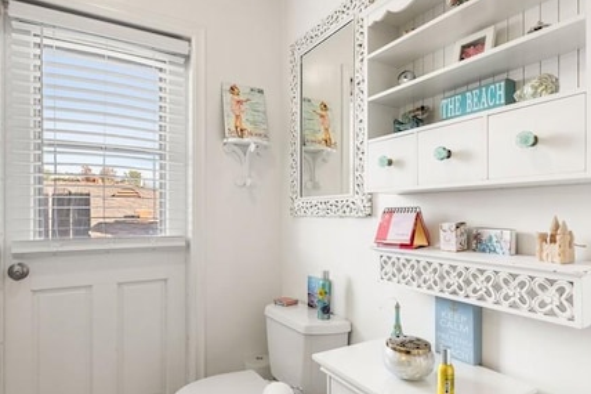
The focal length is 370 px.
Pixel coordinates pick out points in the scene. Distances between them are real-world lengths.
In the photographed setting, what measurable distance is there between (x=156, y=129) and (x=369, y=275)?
1.21m

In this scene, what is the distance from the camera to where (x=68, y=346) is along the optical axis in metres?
1.60

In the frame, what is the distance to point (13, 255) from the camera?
59.5 inches

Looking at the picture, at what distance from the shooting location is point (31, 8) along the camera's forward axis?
1.55 meters

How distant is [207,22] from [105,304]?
1.43m

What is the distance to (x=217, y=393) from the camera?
1.41 meters

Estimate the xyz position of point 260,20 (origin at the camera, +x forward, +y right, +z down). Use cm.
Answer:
(204, -19, -94)

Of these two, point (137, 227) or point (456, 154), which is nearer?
point (456, 154)

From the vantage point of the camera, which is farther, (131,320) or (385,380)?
(131,320)

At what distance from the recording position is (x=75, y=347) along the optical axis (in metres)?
1.61

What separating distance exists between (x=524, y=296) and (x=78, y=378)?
176 cm

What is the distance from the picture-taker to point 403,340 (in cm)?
100

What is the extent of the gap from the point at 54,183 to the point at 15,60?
51cm

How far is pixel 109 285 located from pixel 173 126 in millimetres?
807

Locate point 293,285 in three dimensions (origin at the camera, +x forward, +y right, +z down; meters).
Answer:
(1.91, -0.01, 0.46)

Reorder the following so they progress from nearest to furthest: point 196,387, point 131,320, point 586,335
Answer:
point 586,335, point 196,387, point 131,320

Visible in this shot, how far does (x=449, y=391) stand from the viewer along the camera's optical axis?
85cm

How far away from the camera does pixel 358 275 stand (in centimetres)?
149

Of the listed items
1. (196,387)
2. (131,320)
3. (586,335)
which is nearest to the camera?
(586,335)

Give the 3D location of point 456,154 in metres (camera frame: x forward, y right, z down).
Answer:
(1.00, 0.43, -0.11)

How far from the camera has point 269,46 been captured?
6.73 feet

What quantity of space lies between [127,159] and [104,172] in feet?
0.38
